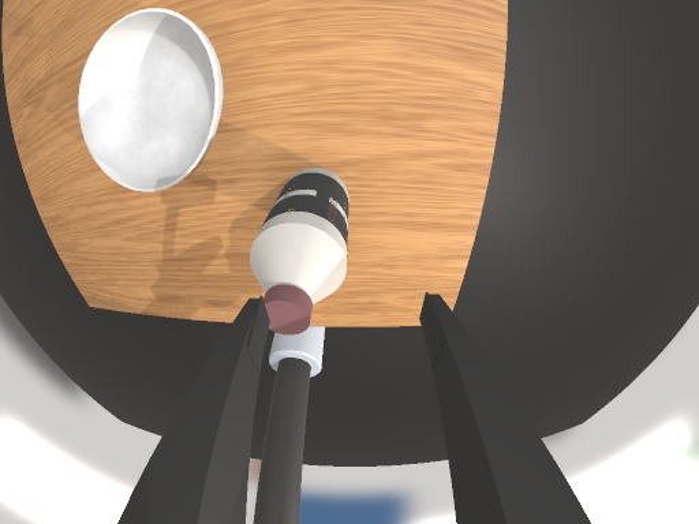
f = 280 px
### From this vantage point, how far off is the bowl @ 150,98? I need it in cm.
I'd estimate 20.1cm.

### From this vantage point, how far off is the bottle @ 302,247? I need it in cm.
I'd estimate 16.8cm.

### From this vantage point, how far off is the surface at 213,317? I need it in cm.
I'd estimate 40.0cm.

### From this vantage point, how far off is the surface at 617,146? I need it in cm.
I'd estimate 72.4cm.

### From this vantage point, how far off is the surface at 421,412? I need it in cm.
I'd estimate 206.9cm.

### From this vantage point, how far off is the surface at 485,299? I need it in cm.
I'd estimate 124.2cm.

